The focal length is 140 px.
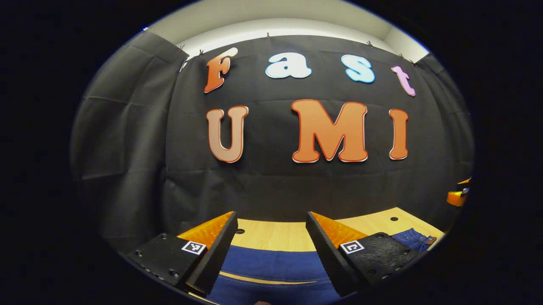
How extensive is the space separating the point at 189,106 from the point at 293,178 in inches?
30.90

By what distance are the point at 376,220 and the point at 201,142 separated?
4.030ft

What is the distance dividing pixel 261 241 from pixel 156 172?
0.739 m

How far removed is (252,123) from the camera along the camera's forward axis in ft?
2.102

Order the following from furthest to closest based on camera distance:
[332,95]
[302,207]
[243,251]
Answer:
[302,207] > [332,95] > [243,251]

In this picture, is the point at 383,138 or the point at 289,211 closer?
the point at 383,138

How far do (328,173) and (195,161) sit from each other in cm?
75.2

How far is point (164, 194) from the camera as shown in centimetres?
65.9

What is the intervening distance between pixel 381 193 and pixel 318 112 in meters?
0.627

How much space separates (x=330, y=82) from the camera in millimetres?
538

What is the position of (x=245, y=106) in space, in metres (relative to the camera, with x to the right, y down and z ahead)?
(-0.125, -0.272, 0.626)

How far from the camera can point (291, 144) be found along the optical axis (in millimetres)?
621

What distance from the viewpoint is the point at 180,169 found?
72.2cm

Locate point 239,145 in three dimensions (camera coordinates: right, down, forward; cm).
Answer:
(-15.8, -5.3, 66.7)

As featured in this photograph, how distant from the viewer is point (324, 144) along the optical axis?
0.587m

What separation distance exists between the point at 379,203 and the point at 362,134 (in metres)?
0.497

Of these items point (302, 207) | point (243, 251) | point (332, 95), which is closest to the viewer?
point (243, 251)

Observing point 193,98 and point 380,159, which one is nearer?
point 380,159

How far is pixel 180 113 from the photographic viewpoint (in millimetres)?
696

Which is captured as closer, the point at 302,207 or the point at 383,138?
the point at 383,138

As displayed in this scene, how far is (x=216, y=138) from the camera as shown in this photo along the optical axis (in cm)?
68.3

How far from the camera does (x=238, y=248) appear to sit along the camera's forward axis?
1.486 feet

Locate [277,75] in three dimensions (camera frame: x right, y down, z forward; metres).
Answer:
(0.034, -0.456, 0.575)
